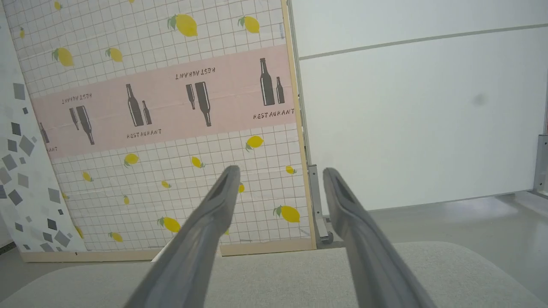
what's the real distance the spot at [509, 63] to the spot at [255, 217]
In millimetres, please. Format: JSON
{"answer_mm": 1390}

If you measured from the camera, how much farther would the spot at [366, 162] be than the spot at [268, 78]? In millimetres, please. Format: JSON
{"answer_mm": 203}

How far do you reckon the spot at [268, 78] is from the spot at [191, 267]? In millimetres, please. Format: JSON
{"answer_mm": 882}

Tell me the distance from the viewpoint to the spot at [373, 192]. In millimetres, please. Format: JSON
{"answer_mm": 1109}

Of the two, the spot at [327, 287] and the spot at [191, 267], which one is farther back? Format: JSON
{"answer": "spot at [327, 287]"}

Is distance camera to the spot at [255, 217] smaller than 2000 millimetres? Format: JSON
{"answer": true}

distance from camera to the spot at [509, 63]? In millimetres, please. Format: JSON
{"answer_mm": 918}

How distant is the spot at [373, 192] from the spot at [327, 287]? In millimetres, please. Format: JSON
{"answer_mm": 854}

